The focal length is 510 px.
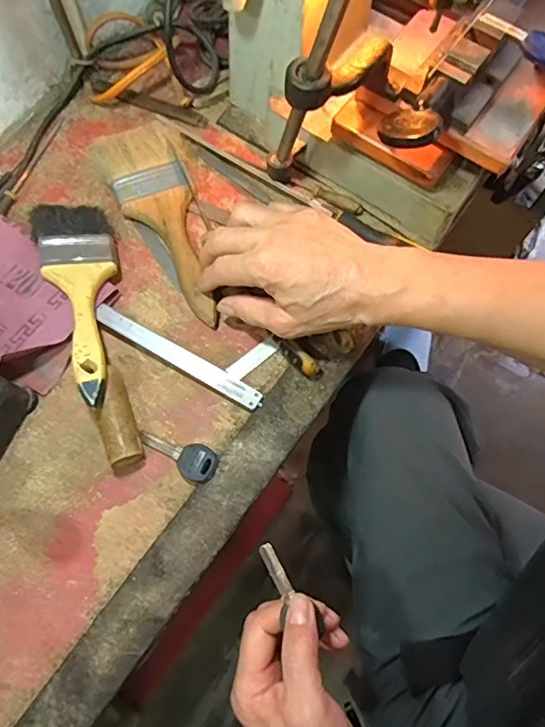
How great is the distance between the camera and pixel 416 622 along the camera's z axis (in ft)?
1.360

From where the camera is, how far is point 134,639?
351 millimetres

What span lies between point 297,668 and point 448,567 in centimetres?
18.0

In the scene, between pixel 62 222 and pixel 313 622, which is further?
pixel 62 222

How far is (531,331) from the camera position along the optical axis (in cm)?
32.2

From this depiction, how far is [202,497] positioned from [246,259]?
180mm

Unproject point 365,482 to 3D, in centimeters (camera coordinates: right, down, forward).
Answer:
(8.5, 10.9, 46.6)

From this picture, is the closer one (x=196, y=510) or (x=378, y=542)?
(x=196, y=510)

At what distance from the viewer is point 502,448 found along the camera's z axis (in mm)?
1098

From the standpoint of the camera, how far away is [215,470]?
15.37 inches

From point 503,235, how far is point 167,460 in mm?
760

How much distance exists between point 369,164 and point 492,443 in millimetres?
843

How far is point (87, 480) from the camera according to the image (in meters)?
0.398

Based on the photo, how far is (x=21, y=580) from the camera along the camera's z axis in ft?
1.226

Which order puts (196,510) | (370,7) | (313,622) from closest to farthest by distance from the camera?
1. (313,622)
2. (196,510)
3. (370,7)

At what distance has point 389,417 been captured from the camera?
45.0cm

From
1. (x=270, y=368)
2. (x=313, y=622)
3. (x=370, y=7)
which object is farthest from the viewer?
(x=370, y=7)

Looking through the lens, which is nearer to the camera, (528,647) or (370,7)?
(528,647)

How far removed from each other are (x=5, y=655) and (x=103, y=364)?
0.215 metres

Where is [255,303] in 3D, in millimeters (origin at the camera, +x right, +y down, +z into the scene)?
(-13, -46, 394)

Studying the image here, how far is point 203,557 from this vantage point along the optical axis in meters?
0.368

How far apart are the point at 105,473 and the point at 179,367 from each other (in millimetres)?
100

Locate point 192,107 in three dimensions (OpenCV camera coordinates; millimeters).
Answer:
(-81, -260, 520)
